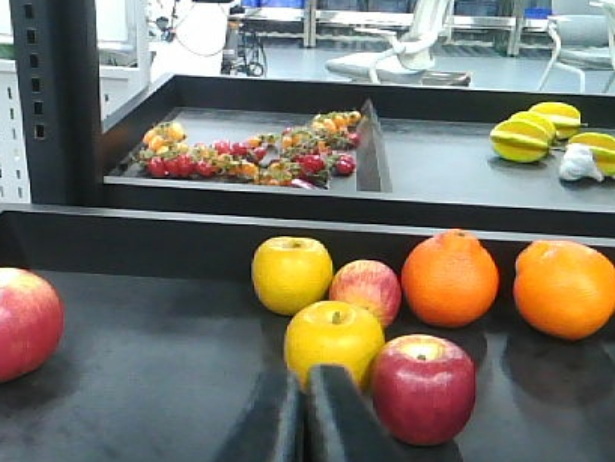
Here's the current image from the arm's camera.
the red apple near [421, 379] breadth (metres): 0.077
the red apple near [421, 379] z-depth (metres): 0.536
